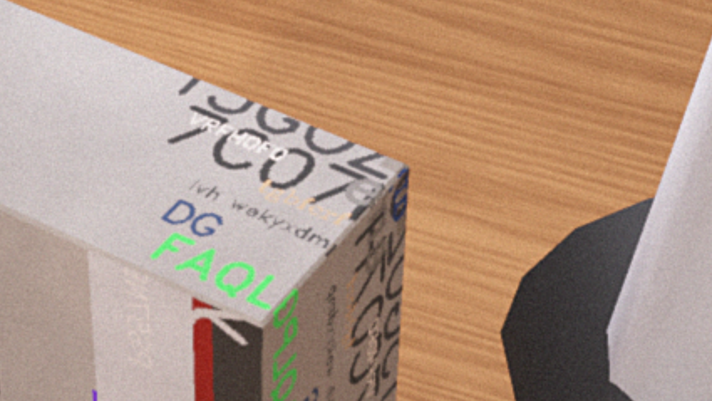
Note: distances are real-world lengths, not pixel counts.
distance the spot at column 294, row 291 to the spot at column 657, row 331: 0.203 metres
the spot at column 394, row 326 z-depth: 0.501 metres
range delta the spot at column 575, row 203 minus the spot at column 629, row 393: 0.273 metres
